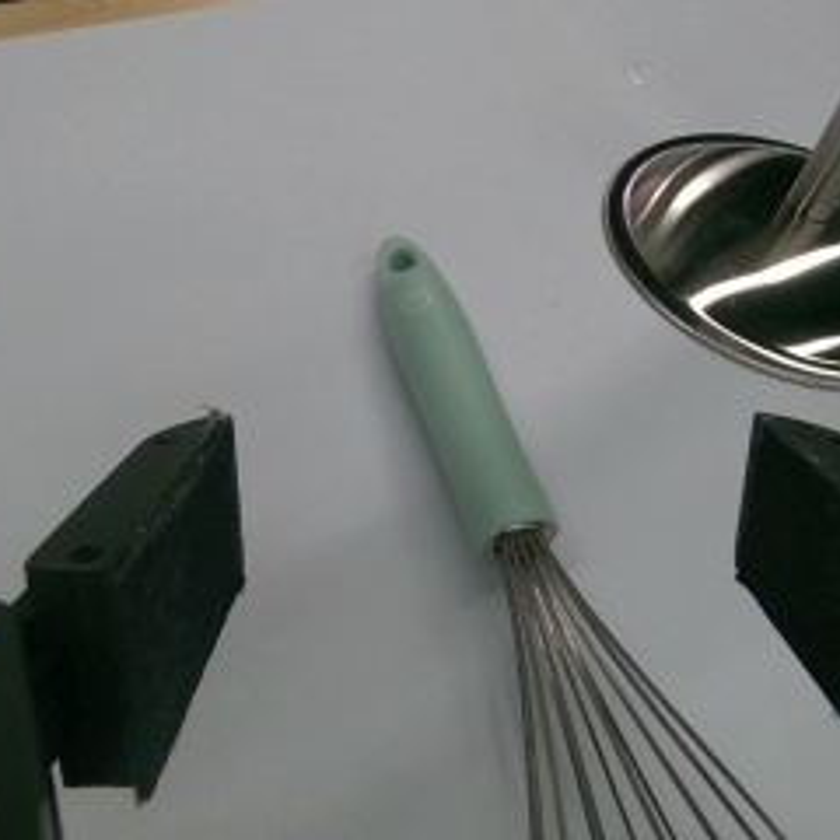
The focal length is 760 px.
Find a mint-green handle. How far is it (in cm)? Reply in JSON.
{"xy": [502, 502], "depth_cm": 18.5}
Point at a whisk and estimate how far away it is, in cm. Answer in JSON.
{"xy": [628, 775], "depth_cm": 17.4}
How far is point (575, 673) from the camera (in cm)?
18.4
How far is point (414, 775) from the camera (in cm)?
17.2
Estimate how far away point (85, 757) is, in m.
0.070
